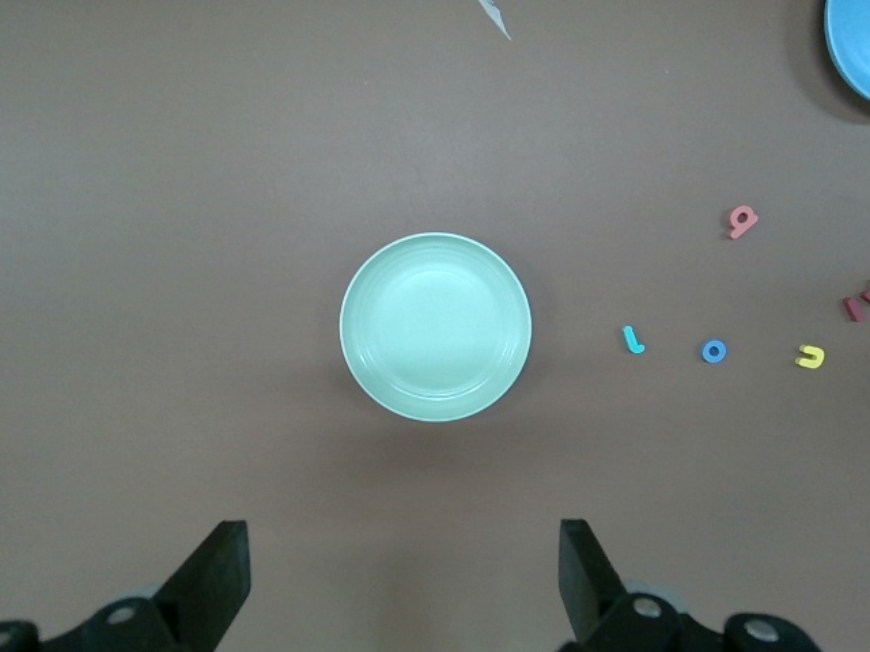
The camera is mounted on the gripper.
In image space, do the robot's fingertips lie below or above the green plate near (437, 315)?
below
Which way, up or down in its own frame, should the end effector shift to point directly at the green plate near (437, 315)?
up
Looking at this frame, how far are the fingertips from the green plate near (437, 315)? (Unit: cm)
40.6 cm
